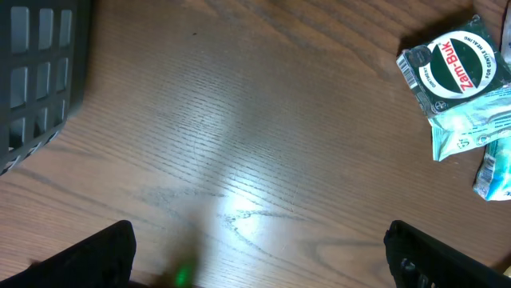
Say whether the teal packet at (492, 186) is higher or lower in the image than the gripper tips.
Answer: higher
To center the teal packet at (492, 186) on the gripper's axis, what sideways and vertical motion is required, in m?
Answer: right: 0.242 / down: 0.083
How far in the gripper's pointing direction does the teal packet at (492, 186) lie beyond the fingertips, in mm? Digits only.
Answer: 148
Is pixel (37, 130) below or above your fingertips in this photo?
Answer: above
